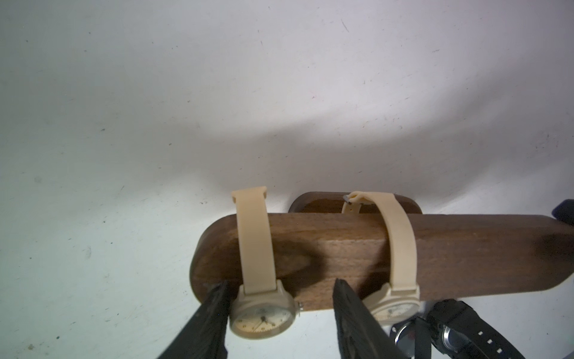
### In terms of the image's left and right, which way does the cream watch at x=393, y=304 go to reach the dark brown wooden stand at x=483, y=255?
(1) left
(2) right
(2) right

### do the fingertips overshoot the dark brown wooden stand at x=483, y=255 when the gripper goes 0.034 meters forward?
(1) Yes
(2) No
(1) Yes

